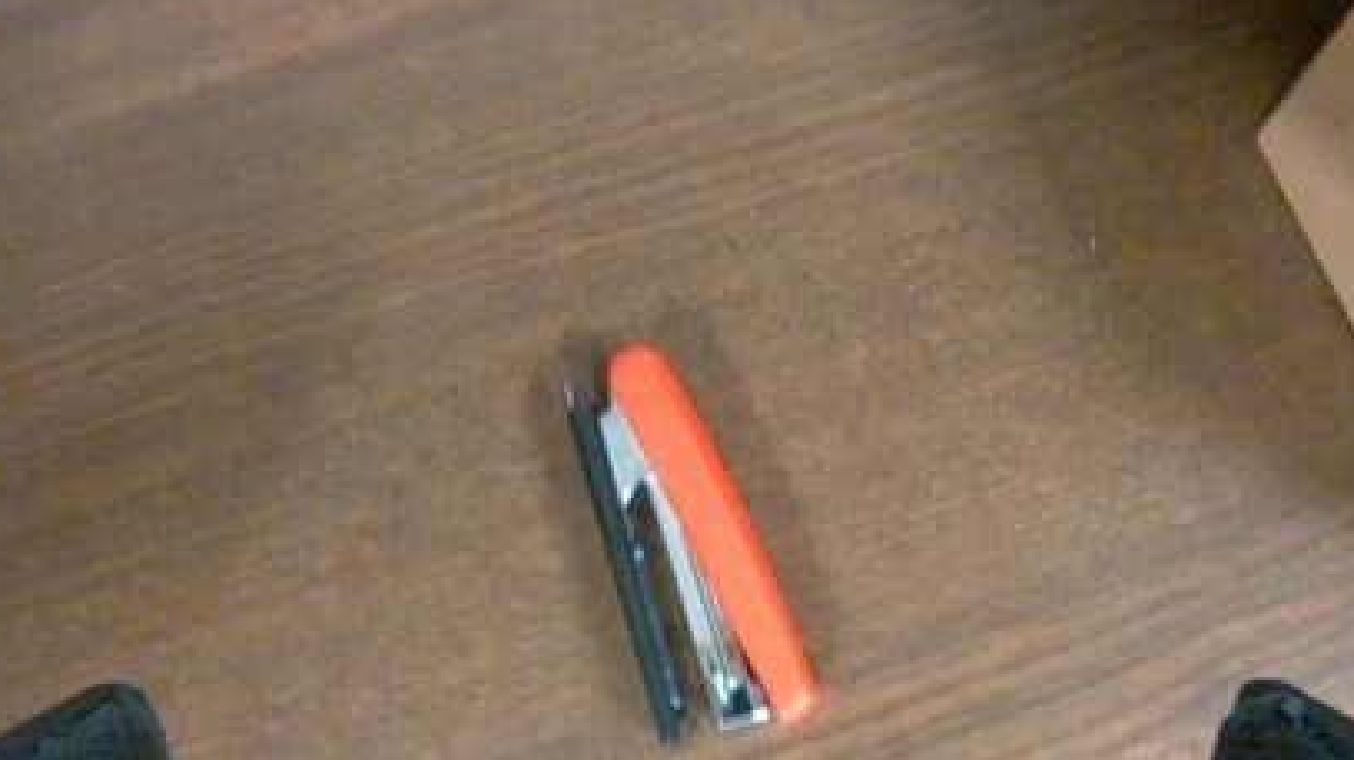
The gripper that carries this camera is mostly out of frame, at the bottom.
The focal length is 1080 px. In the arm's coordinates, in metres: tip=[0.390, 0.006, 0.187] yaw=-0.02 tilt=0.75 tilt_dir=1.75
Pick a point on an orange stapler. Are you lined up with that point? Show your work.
Orange stapler: at (648, 456)
Where the gripper would land if it went straight down: (822, 690)
Offset right in the picture ~ -0.042 m
Offset up in the picture ~ 0.057 m
Picture right, in the arm's axes = (cos(yaw), sin(yaw)) = (cos(-0.02), sin(-0.02)) = (1.000, -0.020)
Picture up, in the arm's axes = (-sin(yaw), cos(yaw)) = (0.020, 1.000)
Move = offset right * picture right + offset up * picture up = -0.042 * (1.000, -0.020) + 0.057 * (0.020, 1.000) = (-0.041, 0.058) m
Target = tip + move = (0.390, 0.006) + (-0.041, 0.058) = (0.349, 0.064) m
Distance to move = sqrt((-0.041)**2 + 0.058**2) = 0.071 m
Lined up (within 0.02 m)? 0.071 >= 0.02, so no
